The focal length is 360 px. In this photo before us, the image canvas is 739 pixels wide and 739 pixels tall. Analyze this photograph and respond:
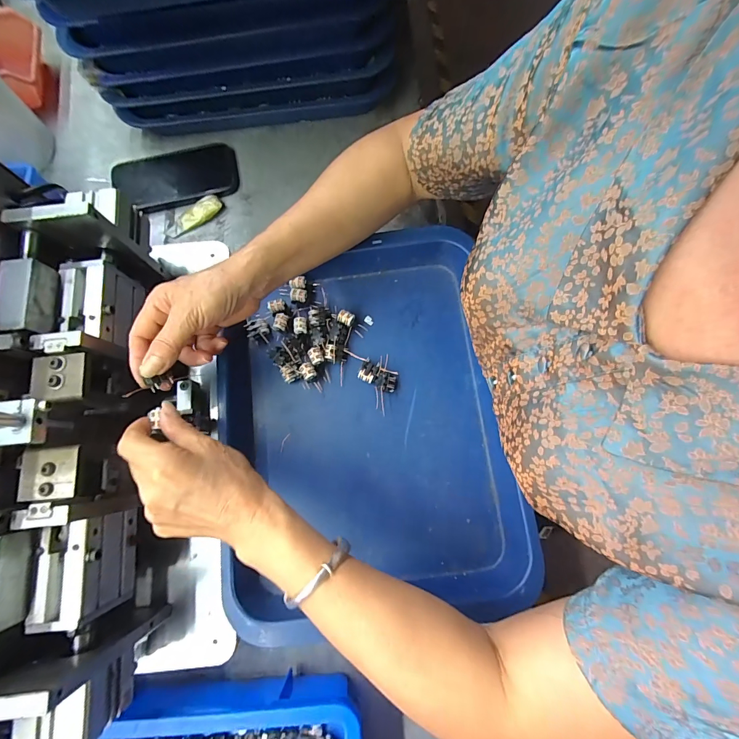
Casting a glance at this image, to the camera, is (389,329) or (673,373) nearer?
(673,373)

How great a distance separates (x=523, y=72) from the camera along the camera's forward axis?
0.222m

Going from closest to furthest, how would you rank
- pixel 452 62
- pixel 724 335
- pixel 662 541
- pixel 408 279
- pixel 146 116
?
1. pixel 724 335
2. pixel 662 541
3. pixel 408 279
4. pixel 146 116
5. pixel 452 62

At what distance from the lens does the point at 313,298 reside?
1.377 ft

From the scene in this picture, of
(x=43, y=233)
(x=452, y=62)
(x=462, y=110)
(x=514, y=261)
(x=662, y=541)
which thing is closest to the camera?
(x=662, y=541)

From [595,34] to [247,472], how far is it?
1.074ft

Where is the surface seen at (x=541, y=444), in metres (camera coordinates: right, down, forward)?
(0.110, 0.048, 0.228)

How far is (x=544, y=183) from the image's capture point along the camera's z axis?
0.723 ft

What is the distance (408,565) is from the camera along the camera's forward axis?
0.357 metres

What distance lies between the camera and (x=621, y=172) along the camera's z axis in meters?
0.177

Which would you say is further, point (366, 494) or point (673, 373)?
point (366, 494)

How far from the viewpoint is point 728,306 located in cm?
15.0

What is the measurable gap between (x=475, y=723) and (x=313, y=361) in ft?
0.995

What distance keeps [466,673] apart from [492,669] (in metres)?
0.018

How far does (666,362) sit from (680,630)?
12.4 centimetres

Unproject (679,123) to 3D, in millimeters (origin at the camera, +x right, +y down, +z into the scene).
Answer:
(138, -109, 159)

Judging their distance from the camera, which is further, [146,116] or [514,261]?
[146,116]

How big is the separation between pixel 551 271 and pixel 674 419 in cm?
10.1

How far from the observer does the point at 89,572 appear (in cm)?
26.3

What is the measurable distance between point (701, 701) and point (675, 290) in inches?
7.13

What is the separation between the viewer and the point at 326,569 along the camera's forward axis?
24.2 centimetres

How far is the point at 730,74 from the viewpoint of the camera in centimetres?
14.3

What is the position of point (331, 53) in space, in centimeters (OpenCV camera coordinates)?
(-4.5, -36.9, 41.9)
